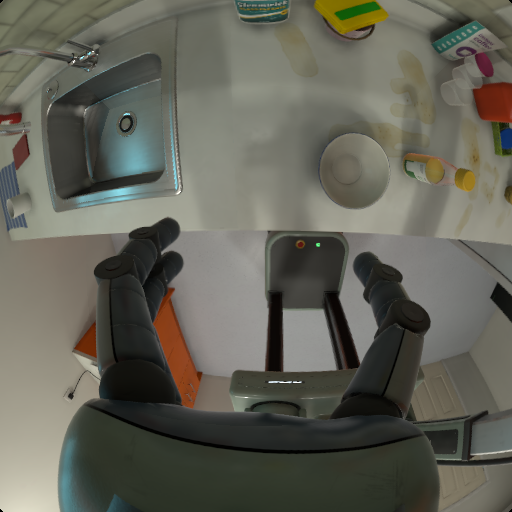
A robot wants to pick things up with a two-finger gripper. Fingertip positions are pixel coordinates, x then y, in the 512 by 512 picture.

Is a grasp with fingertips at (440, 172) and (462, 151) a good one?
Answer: No

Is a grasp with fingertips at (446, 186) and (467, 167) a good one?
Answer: Yes

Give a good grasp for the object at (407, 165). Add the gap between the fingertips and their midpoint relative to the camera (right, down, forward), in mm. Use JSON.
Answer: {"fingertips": [[449, 159], [463, 194]], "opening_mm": 78, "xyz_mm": [346, -134, 240]}

